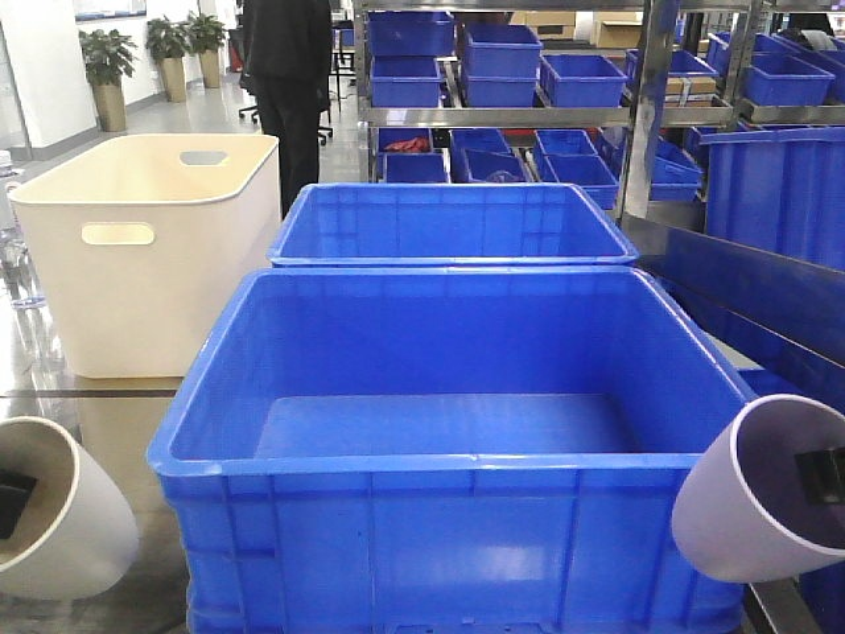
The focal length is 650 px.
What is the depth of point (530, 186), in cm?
100.8
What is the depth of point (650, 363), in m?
0.65
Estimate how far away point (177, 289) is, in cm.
75.1
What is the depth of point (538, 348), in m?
0.73
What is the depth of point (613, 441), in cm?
68.7
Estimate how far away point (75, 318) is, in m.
0.77
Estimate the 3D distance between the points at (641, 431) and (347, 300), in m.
0.34
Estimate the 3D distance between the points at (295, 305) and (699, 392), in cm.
41.0
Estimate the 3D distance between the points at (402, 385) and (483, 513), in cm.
32.1
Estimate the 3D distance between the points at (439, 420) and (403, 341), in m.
0.10
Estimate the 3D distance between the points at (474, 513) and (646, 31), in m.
0.76
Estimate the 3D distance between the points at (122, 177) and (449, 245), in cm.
52.0
